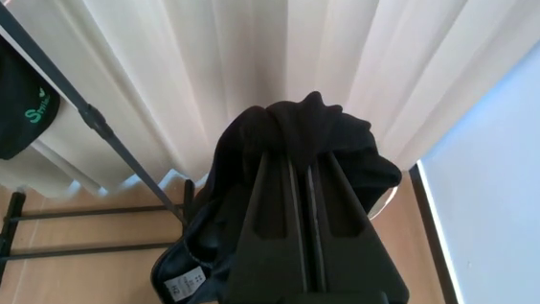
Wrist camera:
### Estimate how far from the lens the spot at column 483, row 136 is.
Somewhere near 96.4 cm.

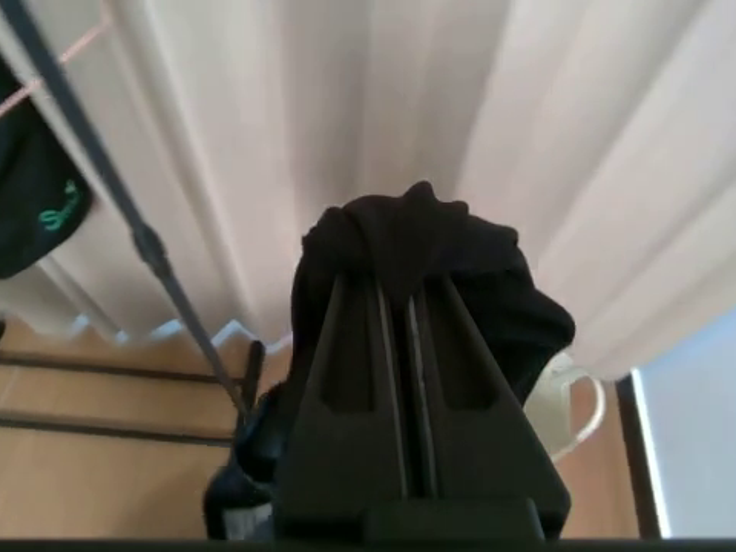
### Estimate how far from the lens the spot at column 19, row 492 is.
Somewhere near 116.4 cm.

